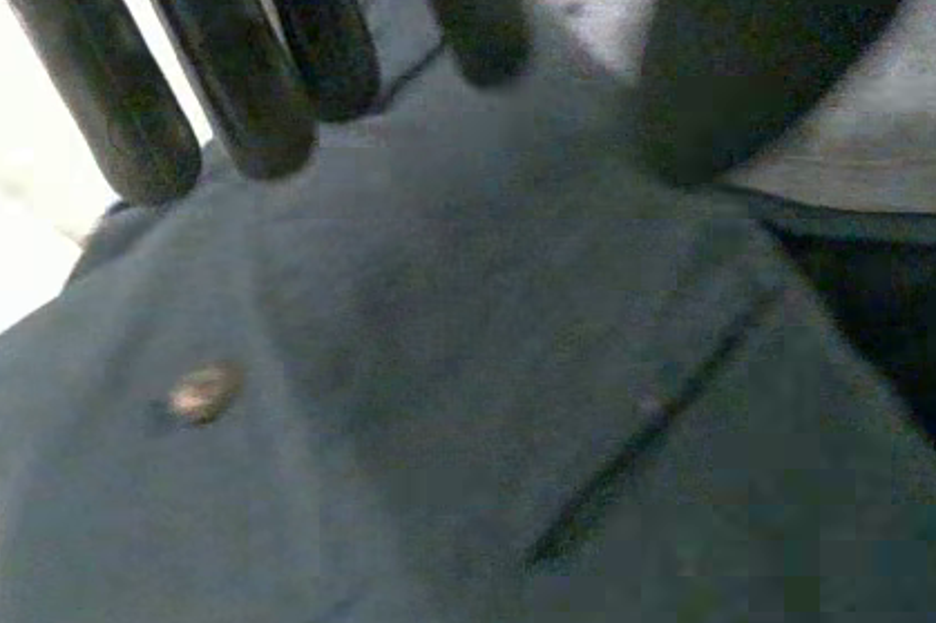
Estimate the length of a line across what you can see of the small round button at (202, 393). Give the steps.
Physical size ≈ 1.7 cm
Edge pixels: (178, 419), (231, 365)
Size in pixels = √((231 - 178)² + (419 - 365)²) = 76 px
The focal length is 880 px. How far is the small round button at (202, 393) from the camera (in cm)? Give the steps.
Distance from the camera = focal length × physical size / size in pixels = 880 × 1.7 / 76 = 19.7 cm
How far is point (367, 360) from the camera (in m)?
0.18
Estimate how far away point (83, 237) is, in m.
0.52
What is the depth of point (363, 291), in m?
0.19
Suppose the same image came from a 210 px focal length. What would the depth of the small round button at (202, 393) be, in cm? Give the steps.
Distance from the camera = focal length × physical size / size in pixels = 210 × 1.7 / 76 = 4.7 cm
